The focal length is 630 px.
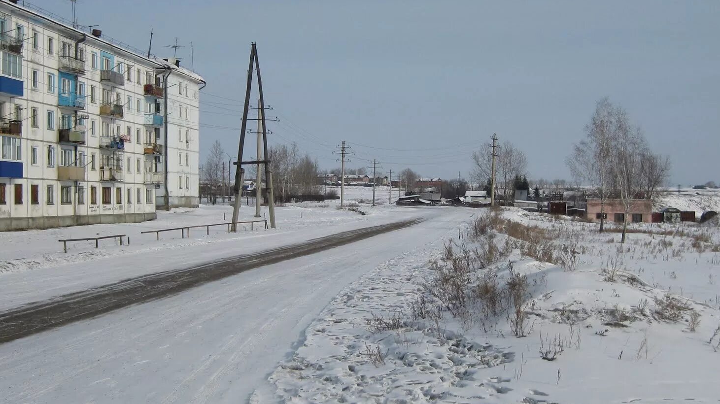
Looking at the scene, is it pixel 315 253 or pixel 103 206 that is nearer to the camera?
pixel 315 253

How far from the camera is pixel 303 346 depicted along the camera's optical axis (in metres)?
8.54

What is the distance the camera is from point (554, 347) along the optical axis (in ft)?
22.9

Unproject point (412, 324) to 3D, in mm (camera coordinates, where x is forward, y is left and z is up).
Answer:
(9107, -756, -1782)

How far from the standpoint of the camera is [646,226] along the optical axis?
53919 mm

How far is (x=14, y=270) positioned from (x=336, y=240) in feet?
48.9

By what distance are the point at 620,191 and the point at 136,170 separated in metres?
38.3

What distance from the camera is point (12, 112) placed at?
38.9 metres

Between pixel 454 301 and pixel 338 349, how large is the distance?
267cm

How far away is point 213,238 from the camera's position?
96.2ft

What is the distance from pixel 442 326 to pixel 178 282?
26.6ft

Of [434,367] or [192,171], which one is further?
[192,171]

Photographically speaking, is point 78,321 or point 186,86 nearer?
point 78,321

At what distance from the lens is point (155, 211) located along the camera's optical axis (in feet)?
190

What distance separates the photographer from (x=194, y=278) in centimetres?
1547

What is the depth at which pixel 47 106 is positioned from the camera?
4244 centimetres

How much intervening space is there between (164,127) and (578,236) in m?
43.8

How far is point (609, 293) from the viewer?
8.53 metres

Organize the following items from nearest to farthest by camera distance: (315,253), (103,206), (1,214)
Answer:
(315,253) < (1,214) < (103,206)

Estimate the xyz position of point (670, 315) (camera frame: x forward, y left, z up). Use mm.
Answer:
(8002, -3937, -1441)

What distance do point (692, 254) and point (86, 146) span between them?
40604mm

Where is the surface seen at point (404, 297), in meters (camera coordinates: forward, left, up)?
(12.37, -0.88, -1.88)

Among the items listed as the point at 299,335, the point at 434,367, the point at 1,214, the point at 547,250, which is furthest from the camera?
the point at 1,214
